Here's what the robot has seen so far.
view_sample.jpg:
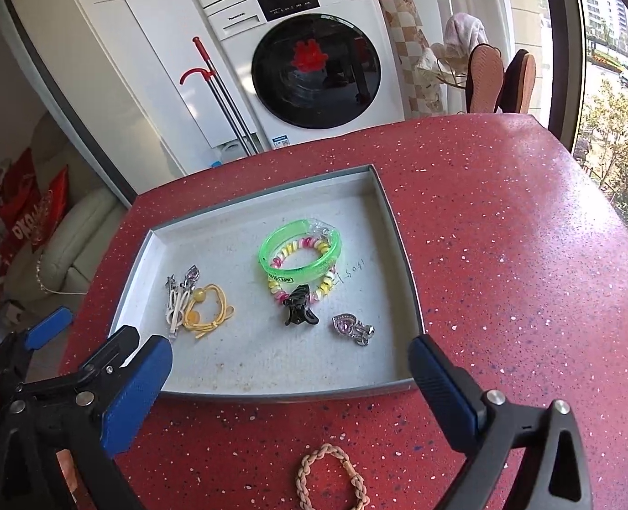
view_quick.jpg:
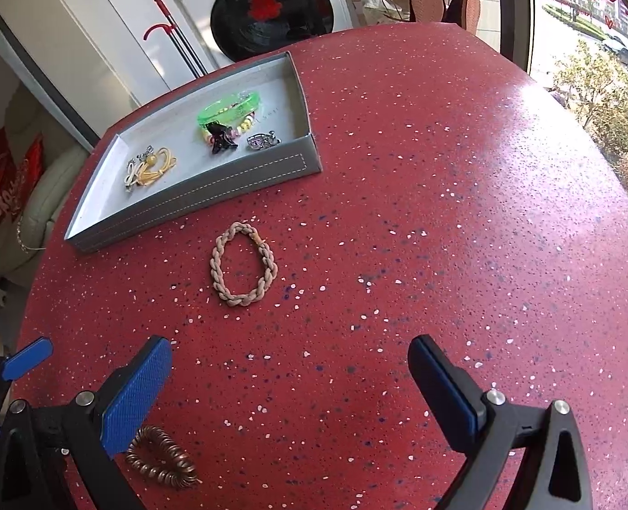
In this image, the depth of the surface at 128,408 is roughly 62 millimeters.
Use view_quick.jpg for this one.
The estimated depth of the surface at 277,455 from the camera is 122 millimeters.
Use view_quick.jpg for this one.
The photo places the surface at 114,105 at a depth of 751 millimeters.
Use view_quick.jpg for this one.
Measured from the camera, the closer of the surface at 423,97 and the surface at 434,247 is the surface at 434,247.
